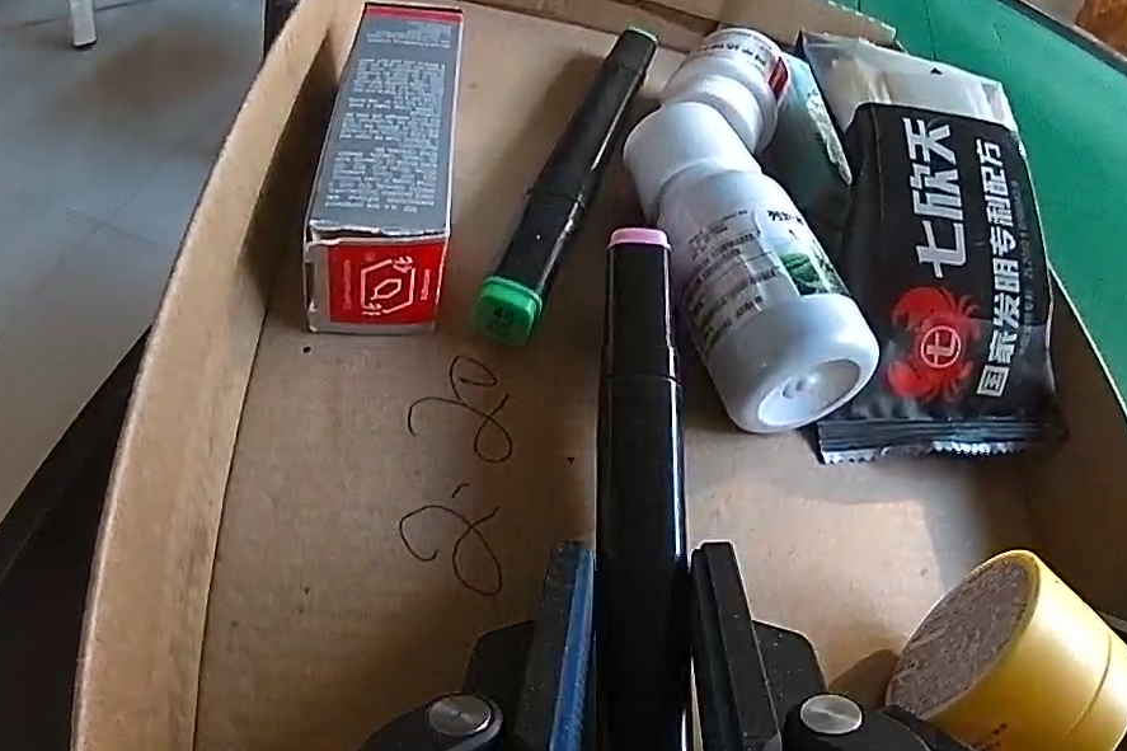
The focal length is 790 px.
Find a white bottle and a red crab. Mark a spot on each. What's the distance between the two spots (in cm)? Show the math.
White bottle: at (749, 263), depth ~ 15.2 cm
Red crab: at (937, 347), depth ~ 17.1 cm
Difference in the image plane ~ 5.0 cm
Depth difference = 17.1 - 15.2 = 1.9 cm
Straight-line distance = sqrt(difference in the image plane**2 + depth difference**2) = sqrt(5.0**2 + 1.9**2) = 5.3 cm
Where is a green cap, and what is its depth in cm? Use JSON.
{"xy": [563, 187], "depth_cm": 17.4}
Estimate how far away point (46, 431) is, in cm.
84.8
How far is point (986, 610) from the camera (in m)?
0.121
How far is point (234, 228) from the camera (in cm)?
12.5
